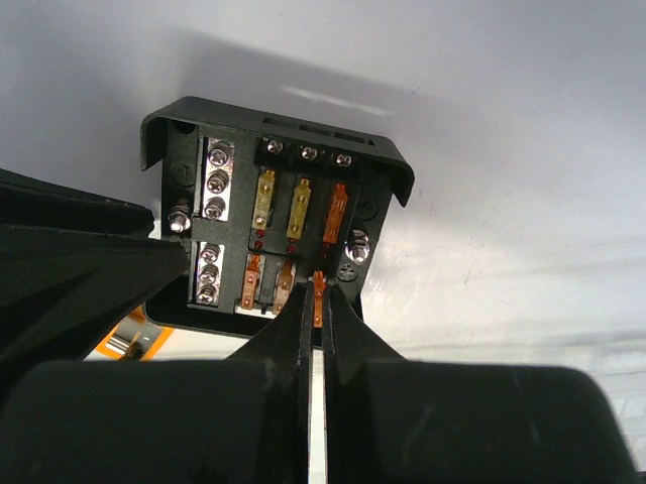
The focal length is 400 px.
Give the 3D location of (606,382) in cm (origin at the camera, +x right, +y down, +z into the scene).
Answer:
(16.7, 8.2, 23.4)

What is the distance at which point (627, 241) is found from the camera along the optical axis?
7.26 inches

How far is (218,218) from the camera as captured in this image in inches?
5.61

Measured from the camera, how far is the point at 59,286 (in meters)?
0.109

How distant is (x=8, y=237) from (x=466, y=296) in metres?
0.181

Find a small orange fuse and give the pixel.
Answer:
(320, 285)

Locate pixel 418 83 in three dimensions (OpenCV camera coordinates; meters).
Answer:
(0.034, -0.059, 0.144)

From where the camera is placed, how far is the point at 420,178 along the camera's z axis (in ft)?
0.538

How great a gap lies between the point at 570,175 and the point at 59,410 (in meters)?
0.188

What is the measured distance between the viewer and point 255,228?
14.6cm

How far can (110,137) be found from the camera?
150 mm

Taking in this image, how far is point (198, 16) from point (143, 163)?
52 millimetres

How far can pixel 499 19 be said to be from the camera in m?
0.135

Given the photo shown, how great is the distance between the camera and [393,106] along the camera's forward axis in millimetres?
148

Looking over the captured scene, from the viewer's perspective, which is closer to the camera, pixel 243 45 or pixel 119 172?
pixel 243 45

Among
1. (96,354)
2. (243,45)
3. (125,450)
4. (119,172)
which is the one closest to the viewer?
(125,450)

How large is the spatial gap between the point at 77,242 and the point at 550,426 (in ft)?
0.397

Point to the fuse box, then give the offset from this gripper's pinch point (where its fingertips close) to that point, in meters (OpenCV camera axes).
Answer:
[217,182], offset (-0.032, -0.040, -0.012)

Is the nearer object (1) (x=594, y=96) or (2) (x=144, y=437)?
(2) (x=144, y=437)
